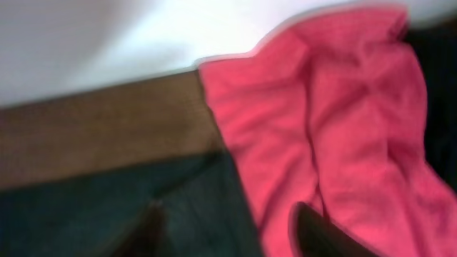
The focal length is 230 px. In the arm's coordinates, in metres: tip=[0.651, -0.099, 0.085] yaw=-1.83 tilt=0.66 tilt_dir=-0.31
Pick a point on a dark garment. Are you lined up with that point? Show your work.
Dark garment: at (433, 42)
Going straight down, the gripper lands at: (222, 199)
Offset right in the picture ≈ 0.171 m
Offset up in the picture ≈ 0.125 m
Picture right, in the arm's axes = (cos(yaw), sin(yaw)) = (cos(-1.83), sin(-1.83)) = (-0.256, -0.967)
Picture up, in the arm's axes = (-sin(yaw), cos(yaw)) = (0.967, -0.256)
Move = offset right * picture right + offset up * picture up = 0.171 * (-0.256, -0.967) + 0.125 * (0.967, -0.256) = (0.077, -0.197) m
Goal = tip + move = (0.651, -0.099) + (0.077, -0.197) = (0.728, -0.296) m
Distance to move = sqrt(0.077^2 + (-0.197)^2) = 0.212 m
Lined up (within 0.02 m)? 0.212 >= 0.02, so no
